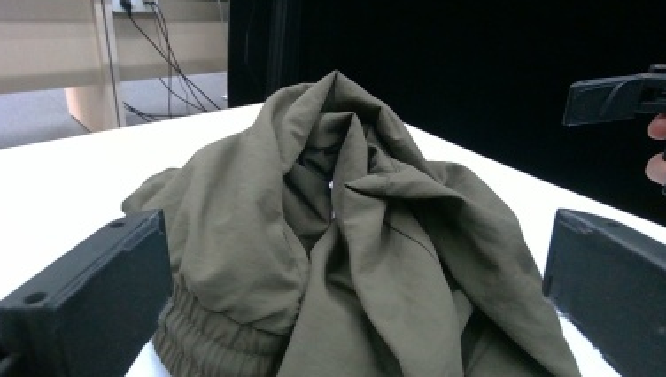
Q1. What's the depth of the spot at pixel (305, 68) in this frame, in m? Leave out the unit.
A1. 1.488

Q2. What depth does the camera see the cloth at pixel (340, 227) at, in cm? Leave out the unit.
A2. 21.6

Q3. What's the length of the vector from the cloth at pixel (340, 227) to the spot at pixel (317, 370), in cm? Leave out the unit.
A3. 7.7

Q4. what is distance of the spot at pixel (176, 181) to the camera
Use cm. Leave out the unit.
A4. 23.6

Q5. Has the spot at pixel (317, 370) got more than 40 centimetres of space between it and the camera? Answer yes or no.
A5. No.

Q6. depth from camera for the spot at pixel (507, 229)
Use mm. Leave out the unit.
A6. 191

